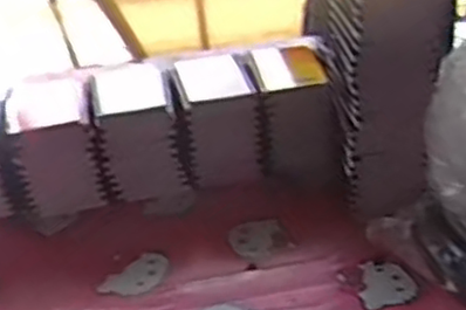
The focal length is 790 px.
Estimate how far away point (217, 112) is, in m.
0.958
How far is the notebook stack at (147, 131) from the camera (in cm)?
98.7
